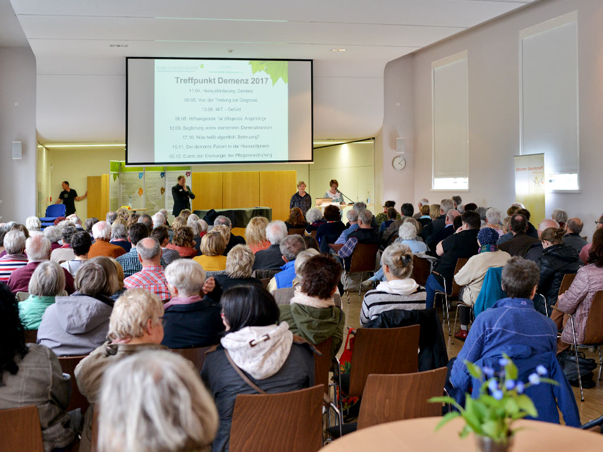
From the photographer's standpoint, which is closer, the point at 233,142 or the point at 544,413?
the point at 544,413

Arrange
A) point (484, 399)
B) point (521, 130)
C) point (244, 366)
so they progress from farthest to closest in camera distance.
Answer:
point (521, 130)
point (244, 366)
point (484, 399)

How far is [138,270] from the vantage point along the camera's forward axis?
5.11 metres

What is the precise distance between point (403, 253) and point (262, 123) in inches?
336

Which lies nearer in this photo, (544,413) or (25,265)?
(544,413)

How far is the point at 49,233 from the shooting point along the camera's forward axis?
629 centimetres

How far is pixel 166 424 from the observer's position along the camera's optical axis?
1.17m

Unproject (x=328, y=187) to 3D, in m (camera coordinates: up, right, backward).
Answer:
(1.10, 0.77, -17.31)

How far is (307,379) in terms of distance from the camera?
2455 mm

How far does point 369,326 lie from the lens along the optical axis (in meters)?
3.51

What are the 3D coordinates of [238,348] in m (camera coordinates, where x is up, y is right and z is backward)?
(-0.46, -0.24, -2.29)

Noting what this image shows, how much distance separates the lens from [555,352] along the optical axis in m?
2.72

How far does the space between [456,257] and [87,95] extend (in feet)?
28.3

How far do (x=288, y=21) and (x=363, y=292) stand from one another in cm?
438

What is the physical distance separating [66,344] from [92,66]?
987cm

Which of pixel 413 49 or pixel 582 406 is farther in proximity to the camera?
pixel 413 49

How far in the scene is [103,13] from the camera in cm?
873

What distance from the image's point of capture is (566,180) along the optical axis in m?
9.59

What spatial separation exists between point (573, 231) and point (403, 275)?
3352mm

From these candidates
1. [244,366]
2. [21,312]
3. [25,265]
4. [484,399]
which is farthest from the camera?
[25,265]

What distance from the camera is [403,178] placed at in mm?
14109

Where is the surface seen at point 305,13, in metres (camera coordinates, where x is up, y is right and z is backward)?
(3.17, 0.07, -9.02)

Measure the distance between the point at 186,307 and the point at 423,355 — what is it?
4.51 feet
